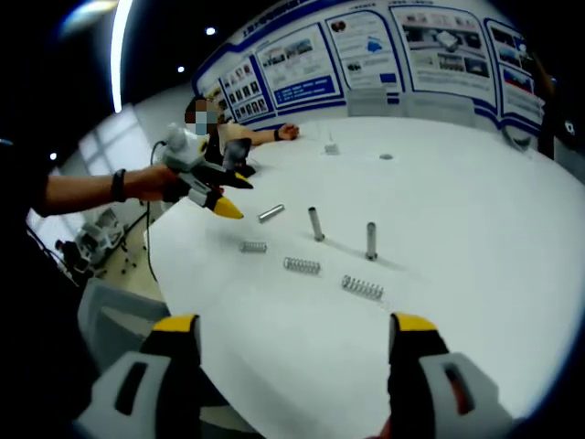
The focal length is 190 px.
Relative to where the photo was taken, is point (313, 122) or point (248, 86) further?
point (248, 86)

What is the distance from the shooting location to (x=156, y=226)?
23.30 inches

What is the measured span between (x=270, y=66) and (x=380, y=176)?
2.780 meters

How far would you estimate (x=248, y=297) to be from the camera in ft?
0.835

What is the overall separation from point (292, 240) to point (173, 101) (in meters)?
4.924

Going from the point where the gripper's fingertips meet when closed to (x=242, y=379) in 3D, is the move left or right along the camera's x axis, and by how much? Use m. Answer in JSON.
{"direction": "left", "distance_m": 0.065}

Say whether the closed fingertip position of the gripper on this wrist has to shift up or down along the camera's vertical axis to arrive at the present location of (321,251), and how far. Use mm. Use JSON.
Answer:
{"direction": "up", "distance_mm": 24}

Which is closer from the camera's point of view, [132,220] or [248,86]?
[248,86]

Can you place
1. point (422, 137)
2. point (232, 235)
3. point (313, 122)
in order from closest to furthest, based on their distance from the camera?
1. point (232, 235)
2. point (422, 137)
3. point (313, 122)

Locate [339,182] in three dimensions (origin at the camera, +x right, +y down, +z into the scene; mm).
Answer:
(99, -101, 422)

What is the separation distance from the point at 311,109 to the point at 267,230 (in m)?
2.502

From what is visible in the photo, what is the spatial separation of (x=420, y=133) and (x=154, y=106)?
487.4 cm

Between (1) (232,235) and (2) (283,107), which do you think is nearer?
(1) (232,235)

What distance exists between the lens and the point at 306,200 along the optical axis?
0.400 m

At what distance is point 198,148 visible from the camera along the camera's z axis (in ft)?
0.891

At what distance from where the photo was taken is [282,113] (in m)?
2.585

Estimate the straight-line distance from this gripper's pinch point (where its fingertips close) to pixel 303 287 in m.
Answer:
0.120

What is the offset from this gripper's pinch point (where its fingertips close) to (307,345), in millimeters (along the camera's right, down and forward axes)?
(9, 68, 57)

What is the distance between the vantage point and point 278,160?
0.661 meters

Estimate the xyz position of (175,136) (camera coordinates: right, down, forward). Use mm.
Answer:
(-187, -140, 231)

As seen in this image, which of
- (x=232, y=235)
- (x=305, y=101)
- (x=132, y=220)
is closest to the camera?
(x=232, y=235)

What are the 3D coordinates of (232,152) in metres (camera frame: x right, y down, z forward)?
(-0.239, -0.281, 0.660)

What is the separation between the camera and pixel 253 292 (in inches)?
10.25

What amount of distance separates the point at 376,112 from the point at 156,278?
2.051m

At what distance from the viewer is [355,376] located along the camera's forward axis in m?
0.140

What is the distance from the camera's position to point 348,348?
16.6 centimetres

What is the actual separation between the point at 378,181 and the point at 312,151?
1.077 ft
